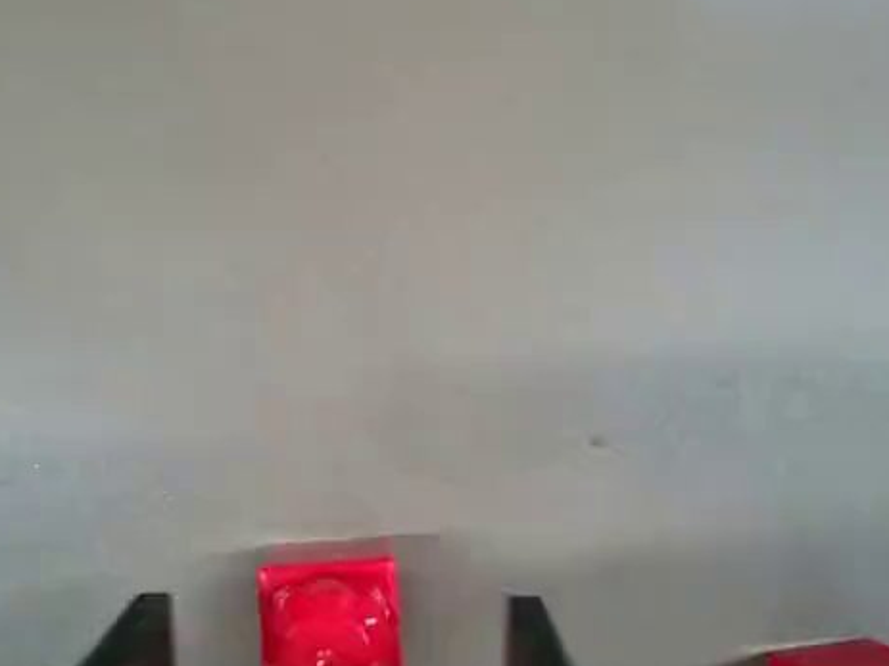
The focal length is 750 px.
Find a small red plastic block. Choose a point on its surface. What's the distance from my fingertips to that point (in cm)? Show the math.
Where the fingertips would meet: at (342, 621), depth ≈ 15.6 cm
Small red plastic block: at (329, 620), depth ≈ 16.0 cm
Forward = object depth − fingertip depth = 16.0 − 15.6 = 0.4 cm
Right of the fingertips ≈ -0.3 cm
Down from the fingertips ≈ 0.1 cm
Straight-line distance = √(forward² + right² + down²) = √(0.4² + (-0.3)² + 0.1²) = 0.5 cm
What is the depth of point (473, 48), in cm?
22.0
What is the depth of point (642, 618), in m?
0.204
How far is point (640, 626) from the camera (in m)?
0.204
